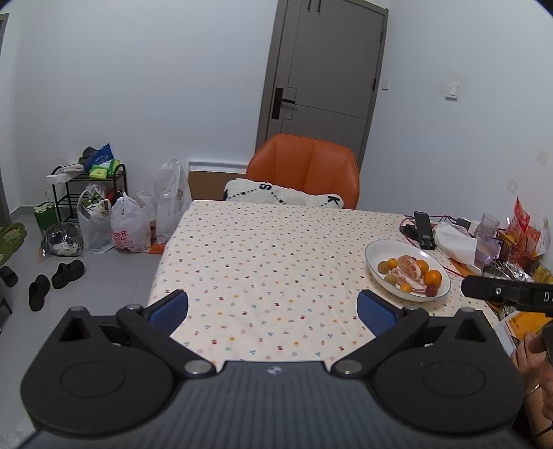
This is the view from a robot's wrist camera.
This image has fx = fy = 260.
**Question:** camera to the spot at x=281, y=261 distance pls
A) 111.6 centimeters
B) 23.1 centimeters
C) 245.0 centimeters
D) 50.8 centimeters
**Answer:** D

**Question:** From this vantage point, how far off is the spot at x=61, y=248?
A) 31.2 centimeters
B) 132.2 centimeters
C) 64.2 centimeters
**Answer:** B

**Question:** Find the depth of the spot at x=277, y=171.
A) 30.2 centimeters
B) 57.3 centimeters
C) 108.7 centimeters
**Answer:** C

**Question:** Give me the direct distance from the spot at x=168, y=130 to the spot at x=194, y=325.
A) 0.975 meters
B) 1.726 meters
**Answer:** B

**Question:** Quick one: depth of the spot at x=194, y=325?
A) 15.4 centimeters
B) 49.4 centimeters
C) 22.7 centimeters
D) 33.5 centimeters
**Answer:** D

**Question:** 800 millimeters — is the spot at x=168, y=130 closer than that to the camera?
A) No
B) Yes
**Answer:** A

